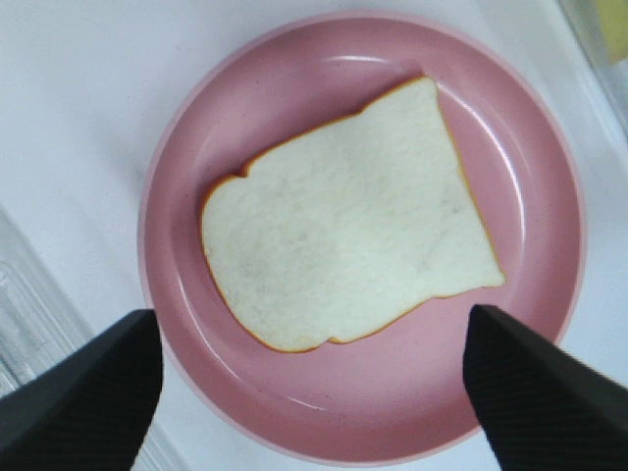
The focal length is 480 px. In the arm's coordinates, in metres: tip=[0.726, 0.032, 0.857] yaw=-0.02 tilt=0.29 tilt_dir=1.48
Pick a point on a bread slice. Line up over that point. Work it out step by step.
Bread slice: at (349, 225)
Where the gripper would land: (302, 266)
Error right in the image ≈ 0.022 m
Error up in the image ≈ 0.019 m
Image right, in the arm's axes = (cos(yaw), sin(yaw)) = (cos(-0.02), sin(-0.02)) = (1.000, -0.020)
Image up, in the arm's axes = (-sin(yaw), cos(yaw)) = (0.020, 1.000)
Move = error right · image right + error up · image up = 0.022 · (1.000, -0.020) + 0.019 · (0.020, 1.000) = (0.022, 0.019) m
Target = tip + move = (0.726, 0.032) + (0.022, 0.019) = (0.748, 0.051) m
Length of the move = √(0.022² + 0.019²) = 0.029 m
Lined up before moving (within 0.02 m)? 0.029 ≥ 0.02, so no
